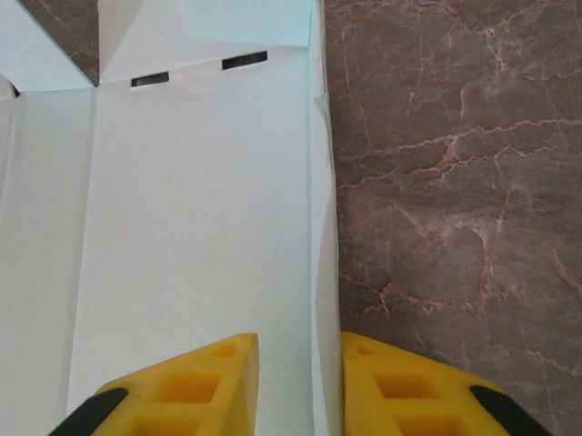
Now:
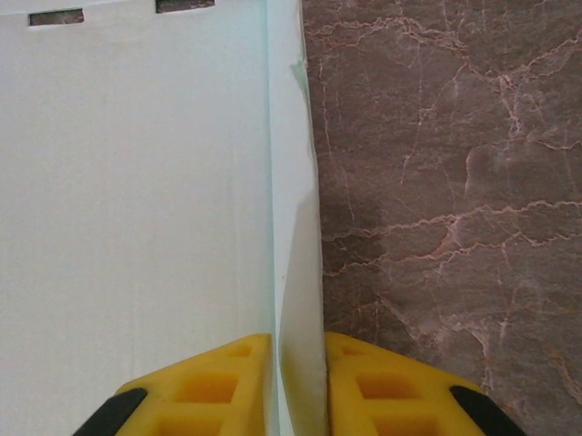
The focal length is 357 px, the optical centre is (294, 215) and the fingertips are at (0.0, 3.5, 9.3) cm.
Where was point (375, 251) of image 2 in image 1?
[387, 166]
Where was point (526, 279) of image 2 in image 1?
[517, 183]
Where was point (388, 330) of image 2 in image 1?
[400, 229]
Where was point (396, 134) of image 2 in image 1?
[403, 78]
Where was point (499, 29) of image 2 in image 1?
out of view
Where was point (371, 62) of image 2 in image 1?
[382, 27]
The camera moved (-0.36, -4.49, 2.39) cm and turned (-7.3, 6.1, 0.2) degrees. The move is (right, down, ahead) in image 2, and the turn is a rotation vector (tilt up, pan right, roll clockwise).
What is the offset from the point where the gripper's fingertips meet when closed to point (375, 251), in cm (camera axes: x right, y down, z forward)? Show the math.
Same point in image 1: (387, 166)
Lens distortion: small
Without the rotation = (387, 166) rotated by (7.3, -6.1, -0.2) degrees = (349, 120)
Shift in y = 120 - 251 = -131 px
Pixels from centre = 120 - 215 = -95 px
Depth = (focal length * move down - pixels from centre * move ahead) / shift = (357 * (-4.49) - (-95) * 2.39) / (-131) = (-1602.93 - (-227.05)) / (-131) = -1375.88 / (-131) = 10.5 cm
Right of the camera = (x - centre x) * depth / focal length = (375 - 294) * 10.5 / 357 = 2.4 cm
Down from the camera = (y - centre y) * depth / focal length = (251 - 215) * 10.5 / 357 = 1.1 cm
Offset = (right, down, depth) - fingertips = (2.4, 1.1, 10.5) - (0.0, 3.5, 9.3) = (2.4, -2.4, 1.2) cm
Is that point where the fingertips would close? no
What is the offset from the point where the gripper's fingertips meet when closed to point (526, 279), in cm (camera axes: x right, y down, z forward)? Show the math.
Same point in image 1: (517, 183)
Lens distortion: small
Without the rotation = (517, 183) rotated by (7.3, -6.1, -0.2) degrees = (471, 139)
Shift in y = 139 - 279 = -140 px
Pixels from centre = 139 - 215 = -76 px
Depth = (focal length * move down - pixels from centre * move ahead) / shift = (357 * (-4.49) - (-76) * 2.39) / (-140) = (-1602.93 - (-181.64)) / (-140) = -1421.29 / (-140) = 10.2 cm
Right of the camera = (x - centre x) * depth / focal length = (526 - 294) * 10.2 / 357 = 6.6 cm
Down from the camera = (y - centre y) * depth / focal length = (279 - 215) * 10.2 / 357 = 1.8 cm
Offset = (right, down, depth) - fingertips = (6.6, 1.8, 10.2) - (0.0, 3.5, 9.3) = (6.6, -1.7, 0.9) cm
Is that point where the fingertips would close? no
